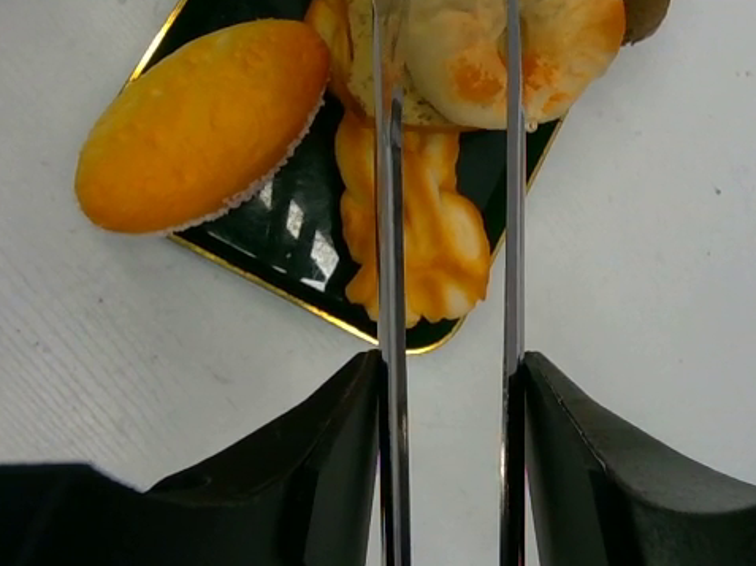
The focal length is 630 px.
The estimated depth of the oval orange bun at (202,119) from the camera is 0.23 m.
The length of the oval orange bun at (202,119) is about 0.11 m.
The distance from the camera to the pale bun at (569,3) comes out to 0.26 m.
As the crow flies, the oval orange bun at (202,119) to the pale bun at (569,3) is 0.15 m.
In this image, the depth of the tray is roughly 0.30 m.
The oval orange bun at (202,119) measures 0.06 m across.
